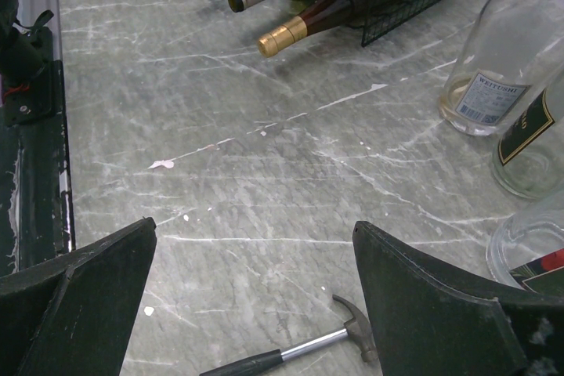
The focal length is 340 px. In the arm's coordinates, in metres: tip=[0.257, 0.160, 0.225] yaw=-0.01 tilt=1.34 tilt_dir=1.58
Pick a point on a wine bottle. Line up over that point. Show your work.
Wine bottle: at (541, 154)
Spot straight below the gripper: (283, 302)
Offset right in the picture ≈ 0.241 m
Offset up in the picture ≈ 0.112 m
Picture right, in the arm's axes = (cos(yaw), sin(yaw)) = (cos(-0.01), sin(-0.01)) = (1.000, -0.010)
Picture up, in the arm's axes = (-sin(yaw), cos(yaw)) = (0.010, 1.000)
Move = offset right · picture right + offset up · picture up = 0.241 · (1.000, -0.010) + 0.112 · (0.010, 1.000) = (0.242, 0.110) m
New position = tip + move = (0.257, 0.160) + (0.242, 0.110) = (0.499, 0.270) m
Length of the move = √(0.242² + 0.110²) = 0.266 m
Already lined up (within 0.02 m)? 0.266 ≥ 0.02, so no
